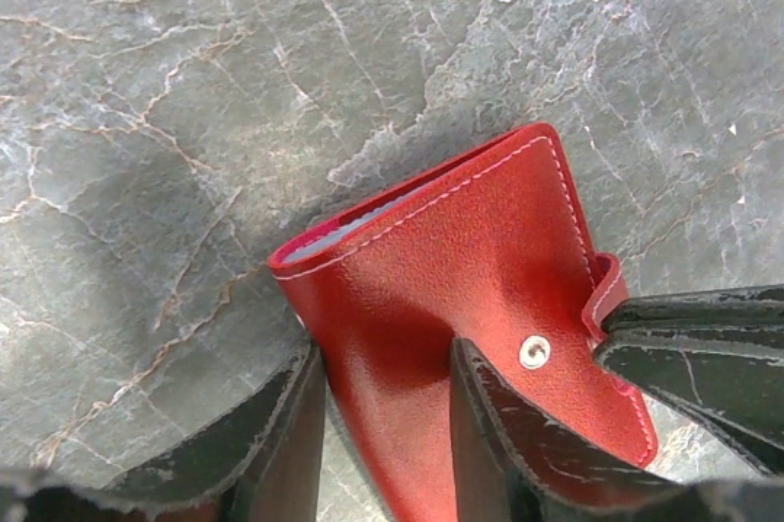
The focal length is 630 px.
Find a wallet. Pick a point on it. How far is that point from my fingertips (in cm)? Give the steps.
Where the fingertips would meet: pixel (385, 355), depth ≈ 14.9 cm
Wallet: pixel (458, 259), depth ≈ 14.1 cm
Ahead = object depth - fingertip depth = 14.1 - 14.9 = -0.8 cm
Right of the fingertips ≈ 1.6 cm
Down from the fingertips ≈ -2.2 cm
Straight-line distance = √(ahead² + right² + down²) = √((-0.8)² + 1.6² + (-2.2)²) = 2.8 cm
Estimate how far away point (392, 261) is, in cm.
13.4
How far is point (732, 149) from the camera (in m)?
0.196
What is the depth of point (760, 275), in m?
0.215
